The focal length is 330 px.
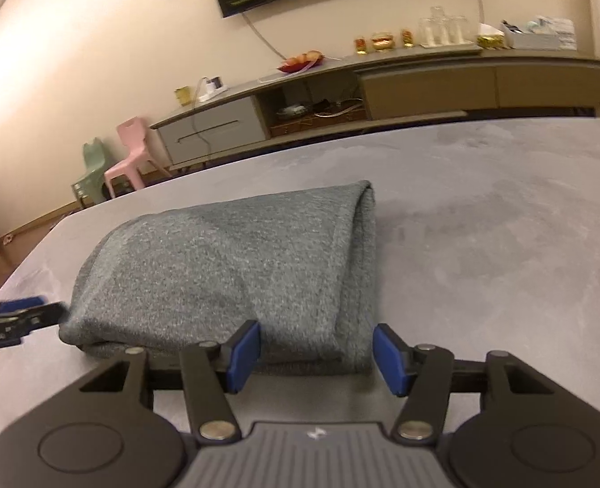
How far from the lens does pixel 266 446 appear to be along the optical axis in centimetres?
5.3

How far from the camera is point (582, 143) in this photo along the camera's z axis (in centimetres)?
27.2

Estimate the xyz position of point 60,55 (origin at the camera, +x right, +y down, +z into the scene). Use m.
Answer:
(-1.749, -1.390, 1.672)

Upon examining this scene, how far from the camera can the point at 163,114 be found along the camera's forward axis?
1.928 m

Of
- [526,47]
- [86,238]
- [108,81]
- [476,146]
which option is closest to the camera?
[476,146]

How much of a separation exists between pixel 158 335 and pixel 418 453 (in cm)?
15.3

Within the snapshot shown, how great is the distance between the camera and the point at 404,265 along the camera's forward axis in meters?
0.211

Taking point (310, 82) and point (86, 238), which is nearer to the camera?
point (86, 238)

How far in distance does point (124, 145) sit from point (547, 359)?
8.403ft

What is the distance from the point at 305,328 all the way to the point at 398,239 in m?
0.123

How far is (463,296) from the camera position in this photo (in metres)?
0.177

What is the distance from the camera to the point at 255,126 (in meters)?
1.551

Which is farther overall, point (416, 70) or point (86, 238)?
point (416, 70)

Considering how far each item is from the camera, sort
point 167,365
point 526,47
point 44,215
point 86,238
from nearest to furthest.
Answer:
point 167,365 → point 86,238 → point 526,47 → point 44,215

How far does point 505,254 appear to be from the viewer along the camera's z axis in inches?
7.47

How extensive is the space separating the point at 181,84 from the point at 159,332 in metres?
2.020

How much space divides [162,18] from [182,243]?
2.011 metres

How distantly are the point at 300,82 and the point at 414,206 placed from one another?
150.0 cm

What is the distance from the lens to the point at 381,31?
4.632ft

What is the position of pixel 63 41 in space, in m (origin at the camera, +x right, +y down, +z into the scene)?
(-1.696, -1.459, 1.603)

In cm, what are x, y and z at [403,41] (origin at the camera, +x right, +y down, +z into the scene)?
(49.8, -100.1, 137.4)

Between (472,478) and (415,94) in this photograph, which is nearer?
(472,478)

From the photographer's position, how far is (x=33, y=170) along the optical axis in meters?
2.357
